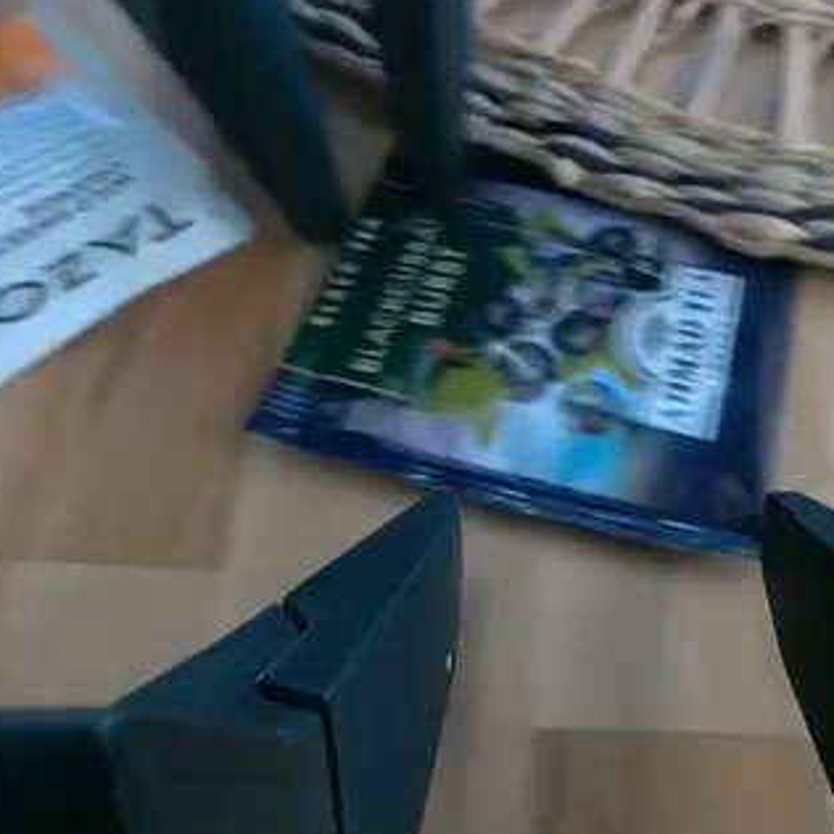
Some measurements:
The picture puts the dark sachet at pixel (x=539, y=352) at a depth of 133 millimeters.
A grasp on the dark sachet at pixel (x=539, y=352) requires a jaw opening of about 74 millimeters.
